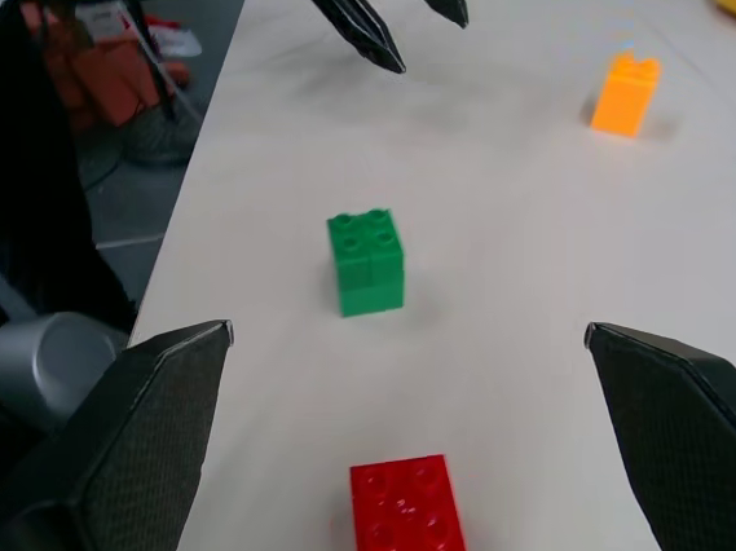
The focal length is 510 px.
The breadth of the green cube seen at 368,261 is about 3cm.
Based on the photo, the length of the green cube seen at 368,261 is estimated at 5cm.
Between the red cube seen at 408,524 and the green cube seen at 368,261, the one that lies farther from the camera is the green cube.
